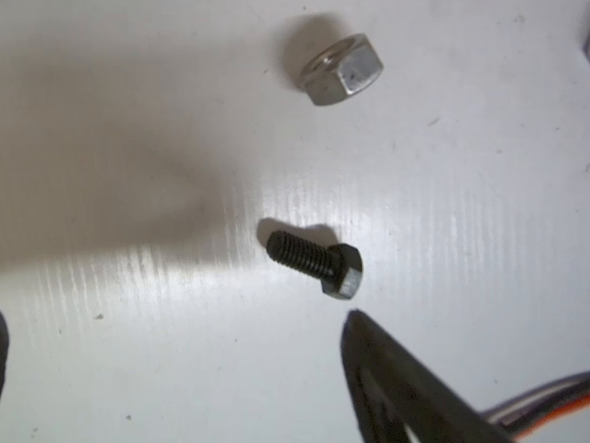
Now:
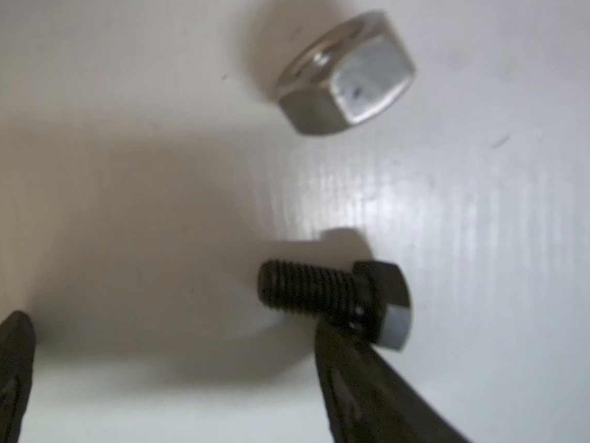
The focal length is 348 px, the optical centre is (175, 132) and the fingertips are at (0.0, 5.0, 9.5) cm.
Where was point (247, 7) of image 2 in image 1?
[281, 28]
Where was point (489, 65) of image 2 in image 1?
[427, 67]
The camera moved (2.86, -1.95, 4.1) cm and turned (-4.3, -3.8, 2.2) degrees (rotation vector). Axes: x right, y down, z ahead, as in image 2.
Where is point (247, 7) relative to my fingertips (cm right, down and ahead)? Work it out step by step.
In image 1: (281, 28)
Lens distortion: small
With the camera's turn undone = (281, 28) rotated by (4.3, 3.8, -2.2) degrees = (305, -9)
Parallax in x = 305 − 247 = 58 px
Pixels from centre = 305 − 175 = 130 px
Depth = (focal length × move right − pixels from centre × move ahead) ÷ parallax = (348 × 2.86 − 130 × 4.1) ÷ 58 = (995.28 − 533) ÷ 58 = 462.28 ÷ 58 = 8.0 cm
Right of the camera ≈ 1.6 cm
Down from the camera ≈ -2.7 cm
From the fingertips = (right, down, depth) − fingertips = (1.6, -2.7, 8.0) − (0.0, 5.0, 9.5) = (1.6, -7.7, -1.5) cm
Between the fingers? no
